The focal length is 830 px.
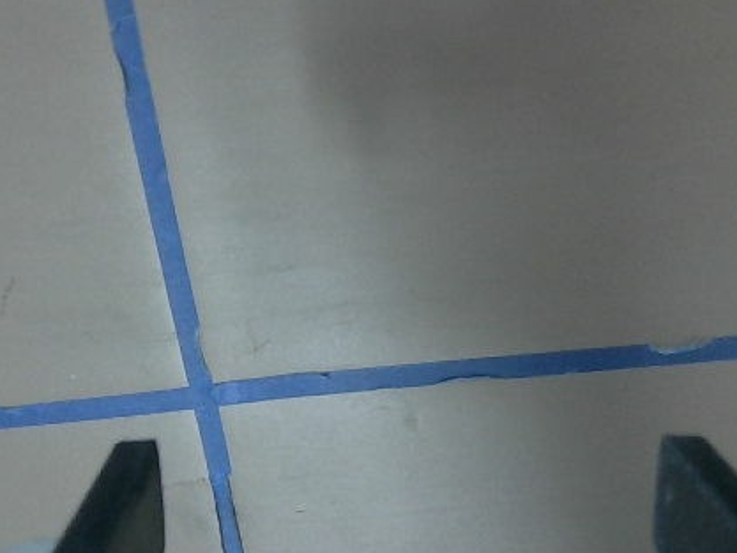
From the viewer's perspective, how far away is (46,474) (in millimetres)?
344

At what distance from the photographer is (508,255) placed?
30.5cm

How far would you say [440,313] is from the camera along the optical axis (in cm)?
31.4

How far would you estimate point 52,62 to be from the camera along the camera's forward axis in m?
0.29

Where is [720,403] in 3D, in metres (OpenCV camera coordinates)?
(0.135, 0.049, 0.322)

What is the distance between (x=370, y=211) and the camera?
0.990ft

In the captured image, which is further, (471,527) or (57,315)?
(471,527)

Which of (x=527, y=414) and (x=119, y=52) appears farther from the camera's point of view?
(x=527, y=414)

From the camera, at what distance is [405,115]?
29.0cm

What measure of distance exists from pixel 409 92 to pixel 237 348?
0.12 meters

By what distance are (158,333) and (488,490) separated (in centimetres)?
14.7

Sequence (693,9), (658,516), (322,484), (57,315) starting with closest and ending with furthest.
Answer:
(658,516), (693,9), (57,315), (322,484)

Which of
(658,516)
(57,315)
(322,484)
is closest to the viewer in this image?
(658,516)

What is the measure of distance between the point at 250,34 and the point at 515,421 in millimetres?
177

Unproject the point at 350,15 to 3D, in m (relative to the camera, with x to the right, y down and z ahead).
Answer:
(-0.006, -0.089, 0.279)

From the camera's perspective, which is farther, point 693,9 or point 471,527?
point 471,527

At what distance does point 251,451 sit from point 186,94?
0.474 ft

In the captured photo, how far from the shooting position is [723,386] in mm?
320

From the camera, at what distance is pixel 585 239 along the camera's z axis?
0.30 m

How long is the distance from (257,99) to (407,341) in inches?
4.20

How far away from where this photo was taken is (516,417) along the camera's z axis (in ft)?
1.07

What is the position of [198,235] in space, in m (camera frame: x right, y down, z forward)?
(-0.063, -0.015, 0.307)
